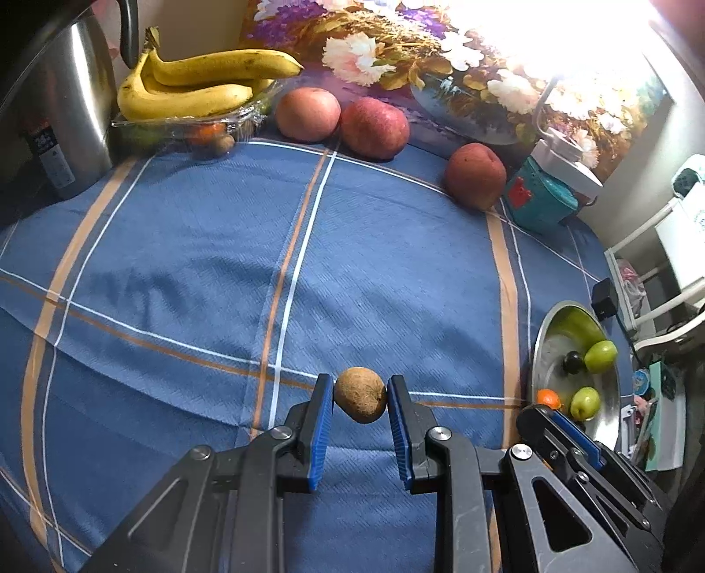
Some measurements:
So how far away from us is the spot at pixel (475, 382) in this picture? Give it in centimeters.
20.7 centimeters.
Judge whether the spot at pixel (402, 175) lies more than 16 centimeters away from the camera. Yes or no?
Yes.
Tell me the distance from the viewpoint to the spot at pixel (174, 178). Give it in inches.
7.8 inches.
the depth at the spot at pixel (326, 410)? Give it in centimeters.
9.8 centimeters.
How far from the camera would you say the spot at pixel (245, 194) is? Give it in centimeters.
21.3 centimeters.
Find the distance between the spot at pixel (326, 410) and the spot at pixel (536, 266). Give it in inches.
12.8 inches.
